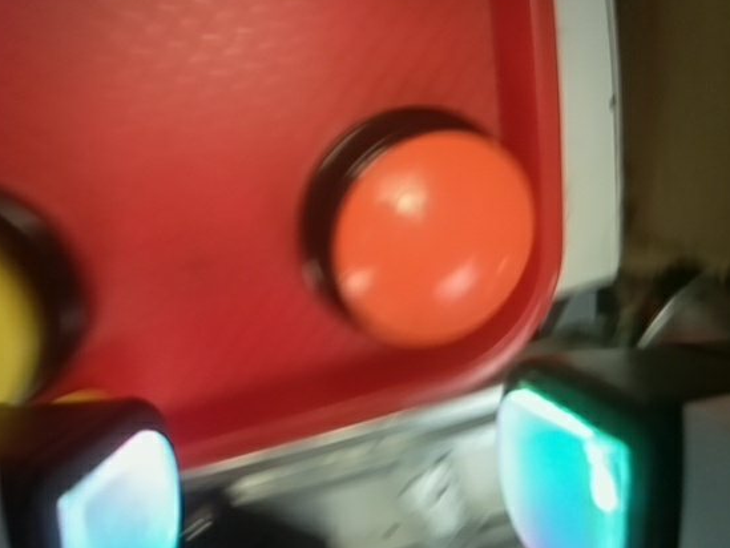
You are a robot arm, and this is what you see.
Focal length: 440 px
Prompt: Check which of the spot at pixel column 12, row 341 and the spot at pixel column 717, row 245 is farther from the camera.
A: the spot at pixel column 12, row 341 B: the spot at pixel column 717, row 245
Response: B

Prompt: What's the distance from my viewpoint to the spot at pixel column 274, row 73?
A: 9.9 centimeters B: 6.4 centimeters C: 24.0 centimeters D: 15.4 centimeters
Response: D

Prompt: What's the range from the camera to the spot at pixel column 266, row 503?
A: 4.3 centimeters B: 2.0 centimeters C: 9.1 centimeters D: 19.3 centimeters
Response: D

